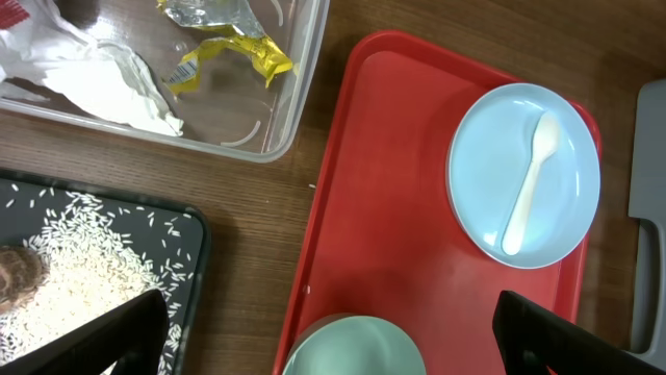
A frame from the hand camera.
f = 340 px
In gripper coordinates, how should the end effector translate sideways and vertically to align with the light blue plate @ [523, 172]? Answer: right: 7.9in, then down: 2.7in
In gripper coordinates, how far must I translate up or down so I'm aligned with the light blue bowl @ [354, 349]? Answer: down: 7.3in
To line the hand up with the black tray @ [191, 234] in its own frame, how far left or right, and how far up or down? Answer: left: 4.5in, then down: 3.2in
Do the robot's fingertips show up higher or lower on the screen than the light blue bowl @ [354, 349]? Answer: higher
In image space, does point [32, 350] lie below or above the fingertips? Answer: below
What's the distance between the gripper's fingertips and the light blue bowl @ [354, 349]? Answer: 9.0in
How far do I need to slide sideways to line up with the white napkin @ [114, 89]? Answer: left: 6.0in
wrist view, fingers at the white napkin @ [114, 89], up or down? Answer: up
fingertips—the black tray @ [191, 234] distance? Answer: 8.3in
